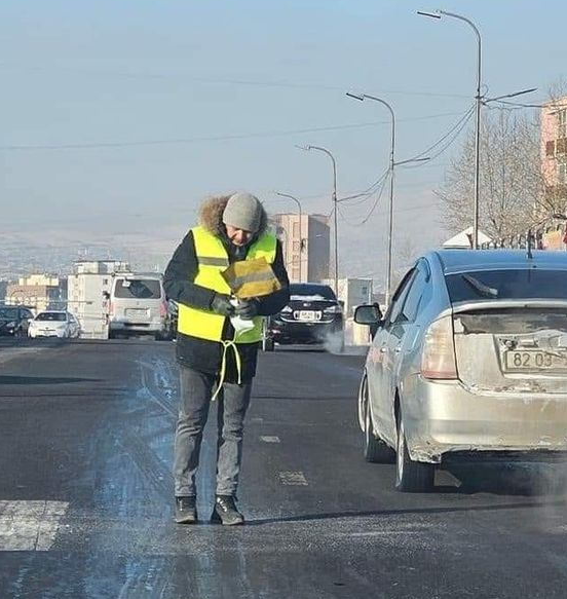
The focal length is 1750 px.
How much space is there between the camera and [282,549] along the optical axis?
8704 mm

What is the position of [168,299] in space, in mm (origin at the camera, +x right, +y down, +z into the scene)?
(-656, 0, 10018)

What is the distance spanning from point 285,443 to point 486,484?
2.81 m

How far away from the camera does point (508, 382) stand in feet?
34.5

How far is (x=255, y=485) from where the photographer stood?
1143 centimetres

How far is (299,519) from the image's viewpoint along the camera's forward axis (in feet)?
32.3

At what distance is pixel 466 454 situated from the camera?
1068cm

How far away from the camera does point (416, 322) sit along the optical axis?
1126cm

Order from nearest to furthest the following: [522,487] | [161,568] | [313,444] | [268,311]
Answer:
[161,568] < [268,311] < [522,487] < [313,444]

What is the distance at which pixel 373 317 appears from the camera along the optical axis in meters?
13.4

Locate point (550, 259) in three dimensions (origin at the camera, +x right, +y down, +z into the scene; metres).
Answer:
(1.75, -0.26, 11.51)

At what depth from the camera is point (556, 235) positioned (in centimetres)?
7955

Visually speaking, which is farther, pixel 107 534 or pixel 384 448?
pixel 384 448

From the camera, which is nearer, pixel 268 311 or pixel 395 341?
pixel 268 311

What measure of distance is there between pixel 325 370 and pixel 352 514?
1738cm

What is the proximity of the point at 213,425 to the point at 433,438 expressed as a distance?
5651 mm

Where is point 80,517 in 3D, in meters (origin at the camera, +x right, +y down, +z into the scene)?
(-1.13, 1.21, 9.76)

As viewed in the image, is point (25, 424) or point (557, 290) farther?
point (25, 424)

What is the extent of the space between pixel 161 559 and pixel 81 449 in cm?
521

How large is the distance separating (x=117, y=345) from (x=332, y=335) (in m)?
5.67

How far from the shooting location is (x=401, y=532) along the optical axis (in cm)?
937

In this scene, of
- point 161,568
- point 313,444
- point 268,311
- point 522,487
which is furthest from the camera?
point 313,444

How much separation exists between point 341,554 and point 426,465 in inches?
98.3
